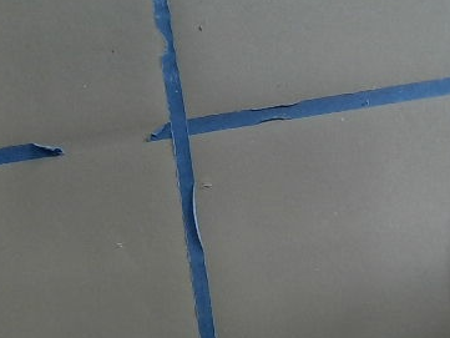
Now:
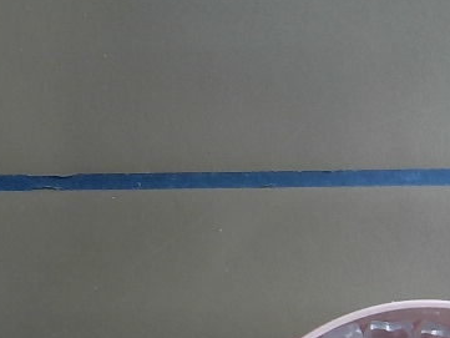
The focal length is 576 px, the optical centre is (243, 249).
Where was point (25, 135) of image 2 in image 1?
[245, 69]
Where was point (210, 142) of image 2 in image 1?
[434, 49]
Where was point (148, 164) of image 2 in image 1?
[374, 80]
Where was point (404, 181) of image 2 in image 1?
out of view
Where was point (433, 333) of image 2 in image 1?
out of view
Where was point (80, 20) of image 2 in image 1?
out of view
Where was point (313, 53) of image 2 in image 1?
out of view
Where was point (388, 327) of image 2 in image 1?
out of view
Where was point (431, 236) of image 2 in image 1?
out of view
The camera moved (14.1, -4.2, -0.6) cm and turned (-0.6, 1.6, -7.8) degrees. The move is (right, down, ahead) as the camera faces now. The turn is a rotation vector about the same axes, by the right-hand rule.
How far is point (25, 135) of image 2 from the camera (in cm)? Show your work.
Same point in image 1: (245, 69)
Lens distortion: small
With the camera's turn undone = (245, 69) rotated by (0.6, -1.6, 7.8) degrees = (254, 63)
Shift in x = 254 - 25 = 229 px
Pixels from centre = 254 - 243 = 11 px
Depth = (focal length · move right - pixels from centre · move ahead) / shift = (576 · 14.1 - 11 · (-0.6)) / 229 = (8121.6 - (-6.6)) / 229 = 8128.2 / 229 = 35.5 cm
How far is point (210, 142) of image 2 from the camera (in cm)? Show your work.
Same point in image 1: (434, 49)
Lens distortion: small
With the camera's turn undone = (434, 49) rotated by (0.6, -1.6, 7.8) degrees = (442, 71)
Shift in x = 442 - 210 = 232 px
Pixels from centre = 442 - 243 = 199 px
Depth = (focal length · move right - pixels from centre · move ahead) / shift = (576 · 14.1 - 199 · (-0.6)) / 232 = (8121.6 - (-119.4)) / 232 = 8241 / 232 = 35.5 cm
